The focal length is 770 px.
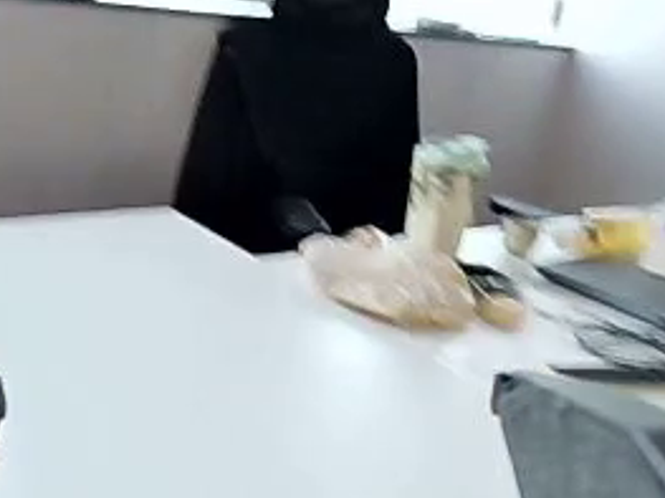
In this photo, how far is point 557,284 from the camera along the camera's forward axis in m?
0.91

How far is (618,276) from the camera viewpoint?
922mm

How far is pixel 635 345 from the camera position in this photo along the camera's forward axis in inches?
30.69

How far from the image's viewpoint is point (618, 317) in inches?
33.10

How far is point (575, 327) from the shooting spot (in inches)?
31.60

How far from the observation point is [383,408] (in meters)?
0.59

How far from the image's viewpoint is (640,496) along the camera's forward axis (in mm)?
69

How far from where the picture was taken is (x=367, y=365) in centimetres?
65.7

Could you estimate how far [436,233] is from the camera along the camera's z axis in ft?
2.75
